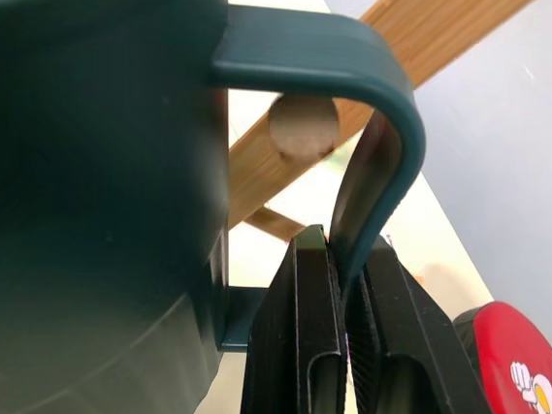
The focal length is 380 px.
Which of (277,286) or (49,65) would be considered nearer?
(49,65)

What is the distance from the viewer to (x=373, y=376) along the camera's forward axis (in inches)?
2.45

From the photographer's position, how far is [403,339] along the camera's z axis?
60mm

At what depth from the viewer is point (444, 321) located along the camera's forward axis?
64 millimetres

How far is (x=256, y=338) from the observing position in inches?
2.49

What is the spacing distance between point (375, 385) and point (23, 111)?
6.4 cm

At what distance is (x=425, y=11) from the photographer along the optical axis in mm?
87

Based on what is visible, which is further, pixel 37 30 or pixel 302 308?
pixel 302 308

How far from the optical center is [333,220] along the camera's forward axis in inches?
3.25

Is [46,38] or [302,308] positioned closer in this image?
[46,38]

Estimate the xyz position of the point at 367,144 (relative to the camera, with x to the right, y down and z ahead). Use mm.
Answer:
(16, -11, 66)

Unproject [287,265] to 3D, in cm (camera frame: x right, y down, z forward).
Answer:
(0.2, 1.1, 7.6)

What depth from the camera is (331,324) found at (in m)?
0.062

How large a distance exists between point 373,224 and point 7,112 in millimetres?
53

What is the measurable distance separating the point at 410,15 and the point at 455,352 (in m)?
0.072

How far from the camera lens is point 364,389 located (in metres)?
0.066

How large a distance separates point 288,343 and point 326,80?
1.60 inches

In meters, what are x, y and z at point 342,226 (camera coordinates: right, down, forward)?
(0.013, 0.004, 0.074)

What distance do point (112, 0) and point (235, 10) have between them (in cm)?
2.3

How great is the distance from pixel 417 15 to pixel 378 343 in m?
0.073

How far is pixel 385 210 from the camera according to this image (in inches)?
2.44
